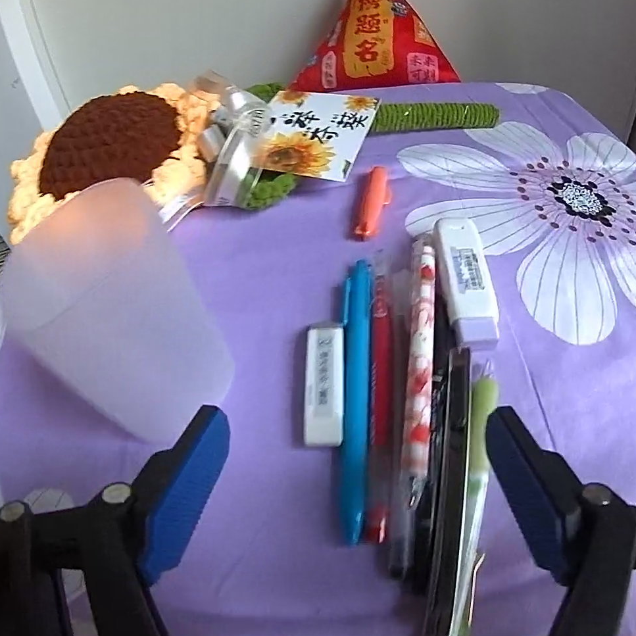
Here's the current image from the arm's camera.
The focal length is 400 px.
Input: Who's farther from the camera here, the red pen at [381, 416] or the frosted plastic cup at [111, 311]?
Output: The red pen
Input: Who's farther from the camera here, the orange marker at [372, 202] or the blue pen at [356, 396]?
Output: The orange marker
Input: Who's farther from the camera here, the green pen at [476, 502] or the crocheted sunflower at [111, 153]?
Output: The crocheted sunflower
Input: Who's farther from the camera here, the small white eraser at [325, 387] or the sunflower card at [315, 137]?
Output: The sunflower card
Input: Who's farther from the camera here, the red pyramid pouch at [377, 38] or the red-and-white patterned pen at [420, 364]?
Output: The red pyramid pouch
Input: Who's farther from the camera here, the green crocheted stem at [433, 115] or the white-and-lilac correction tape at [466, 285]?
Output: The green crocheted stem
